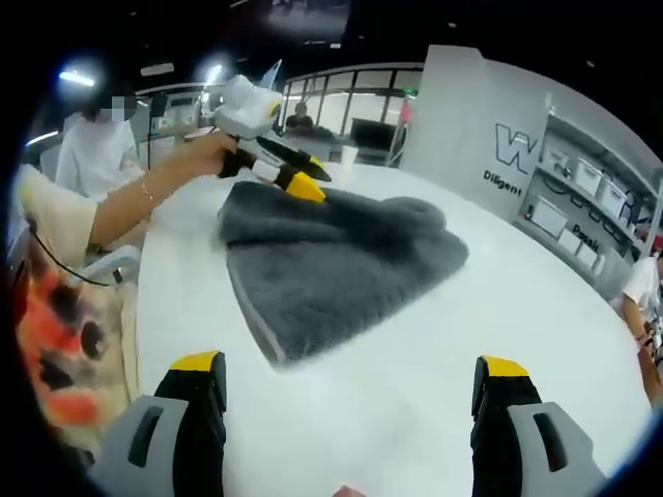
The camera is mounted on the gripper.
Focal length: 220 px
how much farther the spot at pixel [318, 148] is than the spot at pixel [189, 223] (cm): 195
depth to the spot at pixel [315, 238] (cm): 29
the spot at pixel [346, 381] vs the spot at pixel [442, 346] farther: spot at pixel [442, 346]
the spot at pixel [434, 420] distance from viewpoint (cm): 12
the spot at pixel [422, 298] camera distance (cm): 25
